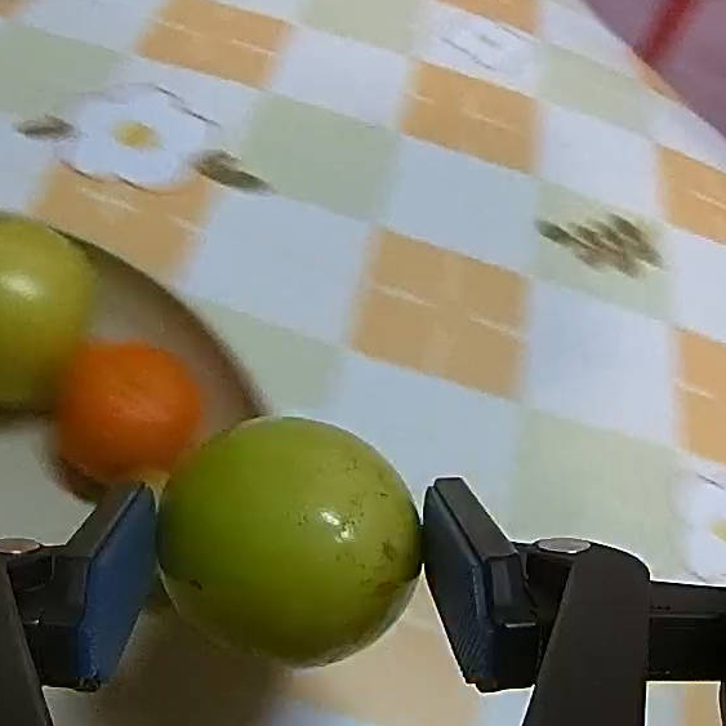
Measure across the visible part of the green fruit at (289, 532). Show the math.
Physical size: about 3.6 cm
Edge pixels: (289, 417), (289, 666)
Size in pixels = 666 - 417 = 249 px
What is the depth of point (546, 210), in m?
0.35
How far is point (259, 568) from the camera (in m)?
0.12
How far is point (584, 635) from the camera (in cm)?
7.7
